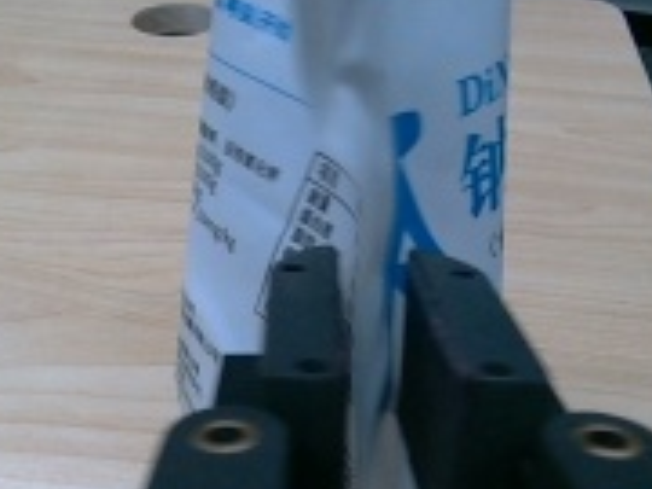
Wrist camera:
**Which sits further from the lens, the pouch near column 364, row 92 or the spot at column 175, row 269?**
the spot at column 175, row 269

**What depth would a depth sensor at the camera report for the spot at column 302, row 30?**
around 0.103 m

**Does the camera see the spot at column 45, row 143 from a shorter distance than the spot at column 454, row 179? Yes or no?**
no

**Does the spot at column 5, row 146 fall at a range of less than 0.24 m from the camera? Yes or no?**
no

